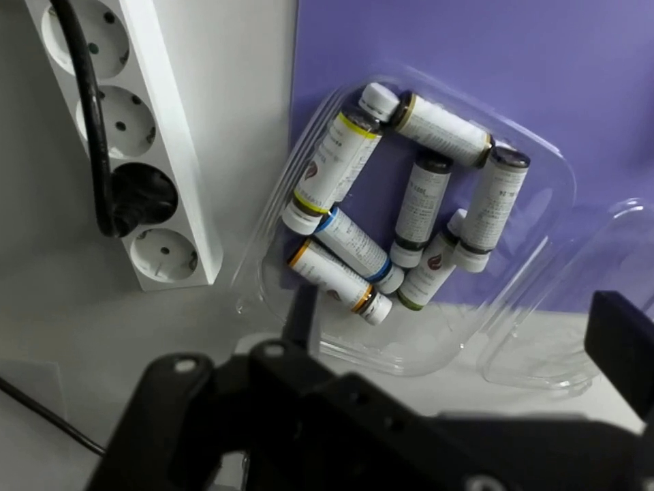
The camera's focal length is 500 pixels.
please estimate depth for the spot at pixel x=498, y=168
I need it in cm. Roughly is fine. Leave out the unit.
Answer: 28
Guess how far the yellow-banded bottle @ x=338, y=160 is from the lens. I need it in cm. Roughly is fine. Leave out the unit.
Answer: 28
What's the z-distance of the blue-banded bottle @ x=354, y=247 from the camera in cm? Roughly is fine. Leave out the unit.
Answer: 33
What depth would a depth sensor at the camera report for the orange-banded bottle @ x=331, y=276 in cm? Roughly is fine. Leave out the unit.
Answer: 34
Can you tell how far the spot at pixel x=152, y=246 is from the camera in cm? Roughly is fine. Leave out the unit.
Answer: 33
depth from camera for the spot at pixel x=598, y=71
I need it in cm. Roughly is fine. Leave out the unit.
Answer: 29
